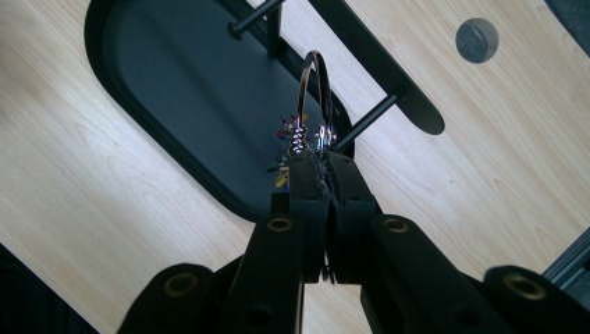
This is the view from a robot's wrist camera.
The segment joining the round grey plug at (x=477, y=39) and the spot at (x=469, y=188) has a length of 16 cm.
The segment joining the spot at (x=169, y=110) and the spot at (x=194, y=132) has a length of 3 cm.
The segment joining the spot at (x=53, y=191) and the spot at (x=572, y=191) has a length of 57 cm.
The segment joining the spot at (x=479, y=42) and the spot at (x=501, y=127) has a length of 10 cm.
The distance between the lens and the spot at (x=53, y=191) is 31 cm.
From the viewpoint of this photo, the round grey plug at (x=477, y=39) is 33 cm away.
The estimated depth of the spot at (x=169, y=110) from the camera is 31 cm.
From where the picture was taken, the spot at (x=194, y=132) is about 31 cm away.
